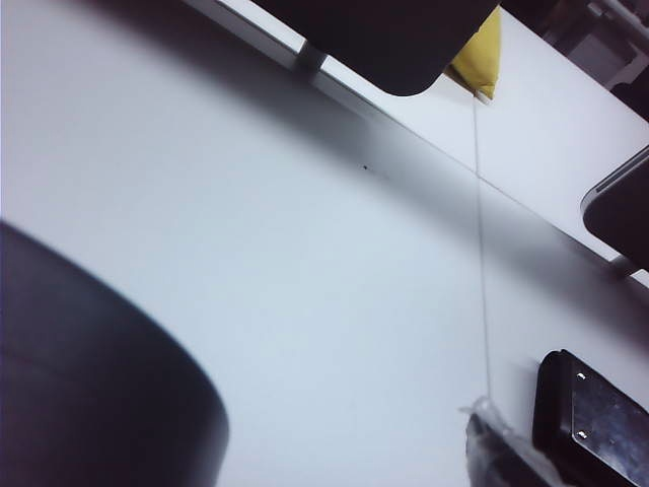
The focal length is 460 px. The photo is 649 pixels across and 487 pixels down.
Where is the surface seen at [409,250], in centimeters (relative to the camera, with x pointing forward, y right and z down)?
(34.3, 5.9, 0.6)

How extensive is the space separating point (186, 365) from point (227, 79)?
232mm

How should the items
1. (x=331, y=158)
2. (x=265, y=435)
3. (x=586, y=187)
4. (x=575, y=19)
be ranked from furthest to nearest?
(x=575, y=19) → (x=586, y=187) → (x=331, y=158) → (x=265, y=435)

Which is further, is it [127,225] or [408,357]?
[408,357]

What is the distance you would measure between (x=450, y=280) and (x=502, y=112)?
378 millimetres

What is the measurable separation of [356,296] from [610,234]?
1.077 ft

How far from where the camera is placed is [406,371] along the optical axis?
0.891 ft

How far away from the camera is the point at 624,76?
333.8 centimetres

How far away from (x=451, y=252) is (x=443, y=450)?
16.2 cm

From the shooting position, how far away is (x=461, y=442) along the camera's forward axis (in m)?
0.26

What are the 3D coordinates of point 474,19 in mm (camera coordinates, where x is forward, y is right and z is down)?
(365, 113, -175)

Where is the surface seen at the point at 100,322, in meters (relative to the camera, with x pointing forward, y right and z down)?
(0.200, -0.099, 0.035)

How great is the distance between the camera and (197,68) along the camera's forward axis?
1.129ft

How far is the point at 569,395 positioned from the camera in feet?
0.97

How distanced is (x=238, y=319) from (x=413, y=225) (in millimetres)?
178

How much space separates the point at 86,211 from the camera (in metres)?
0.23

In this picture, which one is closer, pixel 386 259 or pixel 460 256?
pixel 386 259

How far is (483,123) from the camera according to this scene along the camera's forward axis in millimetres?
569

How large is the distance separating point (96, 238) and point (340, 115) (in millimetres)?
248

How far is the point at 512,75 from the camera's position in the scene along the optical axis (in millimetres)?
760

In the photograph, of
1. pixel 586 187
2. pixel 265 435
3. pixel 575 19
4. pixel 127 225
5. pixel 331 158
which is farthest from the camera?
pixel 575 19

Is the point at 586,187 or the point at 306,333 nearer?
the point at 306,333

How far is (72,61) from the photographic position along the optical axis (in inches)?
11.18
